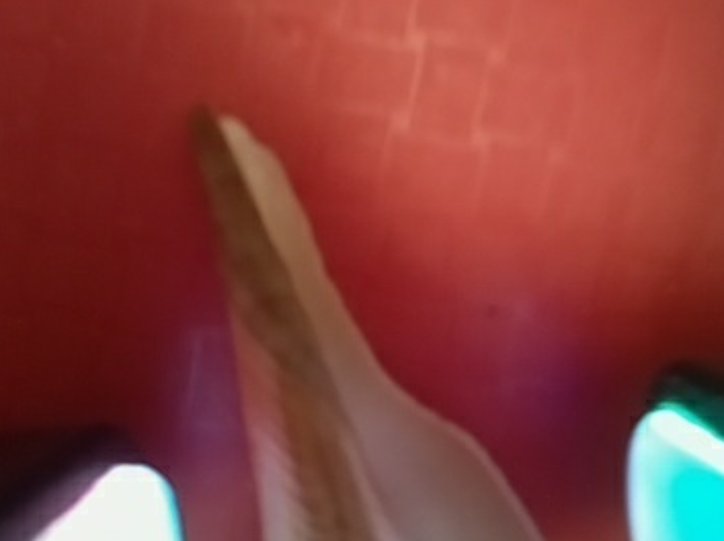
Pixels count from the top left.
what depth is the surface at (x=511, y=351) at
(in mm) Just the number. 70
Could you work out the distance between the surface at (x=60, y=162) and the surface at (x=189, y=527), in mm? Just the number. 38
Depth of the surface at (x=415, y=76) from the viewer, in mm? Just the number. 64
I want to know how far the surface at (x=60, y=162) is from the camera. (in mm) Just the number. 63
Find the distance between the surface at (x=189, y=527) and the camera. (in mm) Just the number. 71
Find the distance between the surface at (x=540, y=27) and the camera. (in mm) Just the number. 64
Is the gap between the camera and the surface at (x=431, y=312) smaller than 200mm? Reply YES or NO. YES
